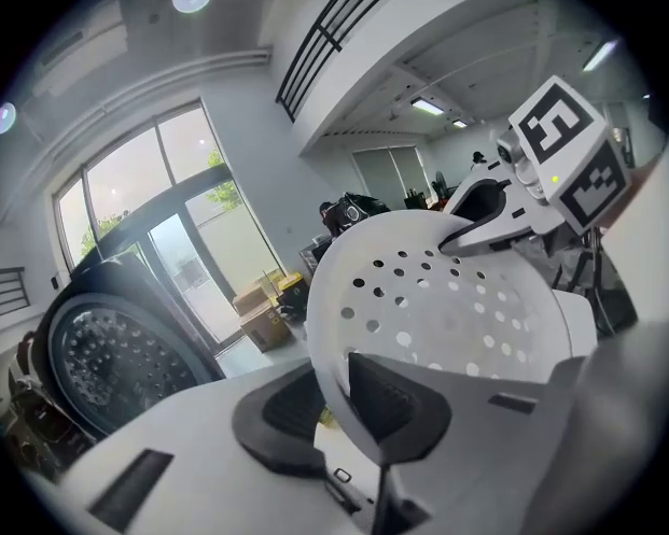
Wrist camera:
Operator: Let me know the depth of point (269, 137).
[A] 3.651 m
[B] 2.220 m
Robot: B
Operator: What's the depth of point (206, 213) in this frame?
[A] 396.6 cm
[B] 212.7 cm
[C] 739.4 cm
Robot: B
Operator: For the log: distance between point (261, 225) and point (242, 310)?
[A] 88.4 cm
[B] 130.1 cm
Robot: B
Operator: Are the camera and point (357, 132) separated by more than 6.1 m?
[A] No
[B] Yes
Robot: A
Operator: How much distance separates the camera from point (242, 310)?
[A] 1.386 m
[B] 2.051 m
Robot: B
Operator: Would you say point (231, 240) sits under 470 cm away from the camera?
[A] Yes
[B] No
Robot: A
